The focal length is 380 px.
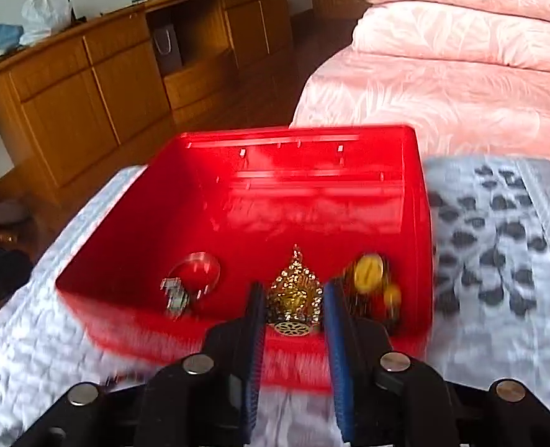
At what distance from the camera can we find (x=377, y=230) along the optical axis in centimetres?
33.3

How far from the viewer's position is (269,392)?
0.233 m

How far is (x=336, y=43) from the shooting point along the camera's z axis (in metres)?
2.856

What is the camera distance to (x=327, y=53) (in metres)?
2.627

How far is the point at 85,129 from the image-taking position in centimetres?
153.2

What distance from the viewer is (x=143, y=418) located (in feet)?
0.197

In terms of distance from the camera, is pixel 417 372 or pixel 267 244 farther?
pixel 267 244

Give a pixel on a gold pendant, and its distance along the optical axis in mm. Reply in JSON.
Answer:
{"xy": [294, 295], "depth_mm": 130}

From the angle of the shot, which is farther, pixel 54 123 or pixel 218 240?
pixel 54 123

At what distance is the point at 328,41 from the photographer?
293.4 cm

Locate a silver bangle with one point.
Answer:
[198,270]

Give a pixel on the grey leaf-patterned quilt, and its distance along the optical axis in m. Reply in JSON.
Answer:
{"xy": [511, 267], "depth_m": 0.263}

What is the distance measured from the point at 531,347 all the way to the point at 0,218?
178.1 centimetres

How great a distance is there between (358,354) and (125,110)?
6.104 feet

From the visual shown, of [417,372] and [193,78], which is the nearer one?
[417,372]

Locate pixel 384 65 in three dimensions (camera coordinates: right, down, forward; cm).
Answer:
(25.9, -37.3, 82.5)

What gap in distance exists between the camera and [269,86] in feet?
7.282

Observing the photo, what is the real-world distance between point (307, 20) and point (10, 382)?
162.26 inches

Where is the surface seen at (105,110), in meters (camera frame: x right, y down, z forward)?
(-0.792, -0.508, 1.596)

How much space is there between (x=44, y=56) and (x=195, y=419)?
167.6 cm
